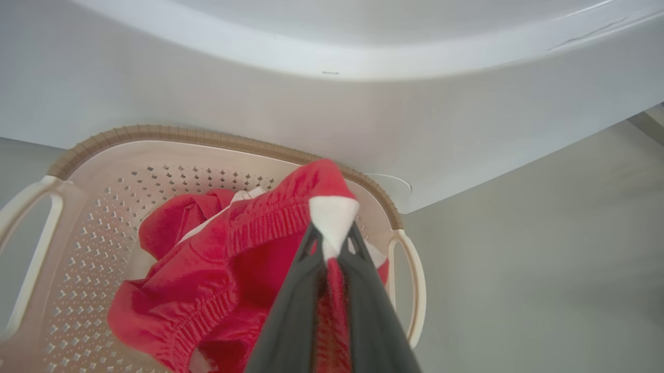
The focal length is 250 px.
### Hey, which is nearer the camera, point (206, 205) or point (159, 134)?
point (159, 134)

### What depth would a depth sensor at the camera report for point (285, 161)? I need it in cm. Number only.
22.5

### What's the camera depth reading for point (103, 265)? I need it in cm. Number only.
20.7

### If I'm looking through this camera, how far away is point (369, 183)? I need it in cm. Number only.
24.4

